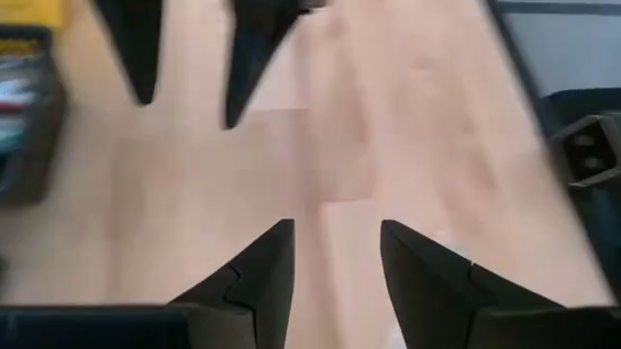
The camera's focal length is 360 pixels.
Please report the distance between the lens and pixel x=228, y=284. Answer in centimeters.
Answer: approx. 7 cm
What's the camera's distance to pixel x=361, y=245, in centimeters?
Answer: approx. 24 cm
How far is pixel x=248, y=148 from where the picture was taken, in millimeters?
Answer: approx. 261 mm
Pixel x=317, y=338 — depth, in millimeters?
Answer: approx. 215 mm
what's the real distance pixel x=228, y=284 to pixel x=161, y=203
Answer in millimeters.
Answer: approx. 190 mm
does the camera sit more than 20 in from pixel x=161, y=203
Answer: no
